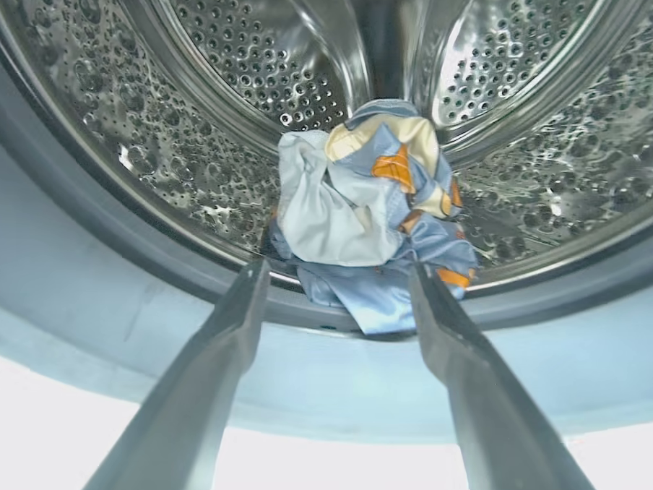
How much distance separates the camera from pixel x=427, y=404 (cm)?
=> 18
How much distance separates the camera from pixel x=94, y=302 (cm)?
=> 16
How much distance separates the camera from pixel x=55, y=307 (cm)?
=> 15
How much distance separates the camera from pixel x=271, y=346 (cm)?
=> 21
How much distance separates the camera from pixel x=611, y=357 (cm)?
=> 14
